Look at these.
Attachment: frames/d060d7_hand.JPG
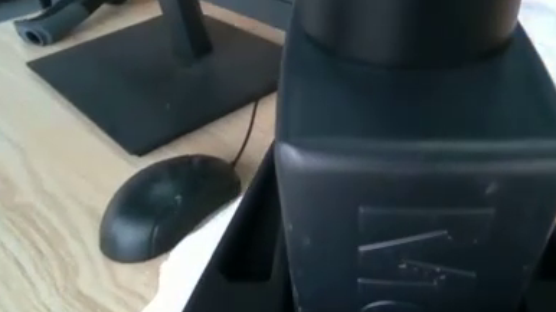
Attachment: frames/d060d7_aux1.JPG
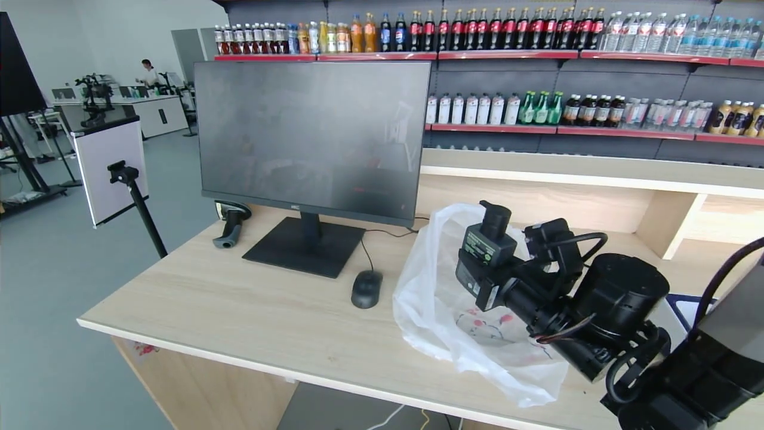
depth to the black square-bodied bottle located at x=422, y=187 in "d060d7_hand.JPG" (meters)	0.054
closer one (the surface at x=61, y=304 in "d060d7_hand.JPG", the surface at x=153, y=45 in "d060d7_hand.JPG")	surface at x=61, y=304 in "d060d7_hand.JPG"
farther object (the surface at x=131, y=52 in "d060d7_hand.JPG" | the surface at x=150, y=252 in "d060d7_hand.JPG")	surface at x=131, y=52 in "d060d7_hand.JPG"
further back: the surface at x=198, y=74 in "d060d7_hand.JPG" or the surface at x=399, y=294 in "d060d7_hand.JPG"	surface at x=198, y=74 in "d060d7_hand.JPG"
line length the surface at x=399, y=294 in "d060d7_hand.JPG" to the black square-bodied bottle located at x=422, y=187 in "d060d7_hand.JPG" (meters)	0.021
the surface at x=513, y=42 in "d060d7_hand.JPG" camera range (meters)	0.063
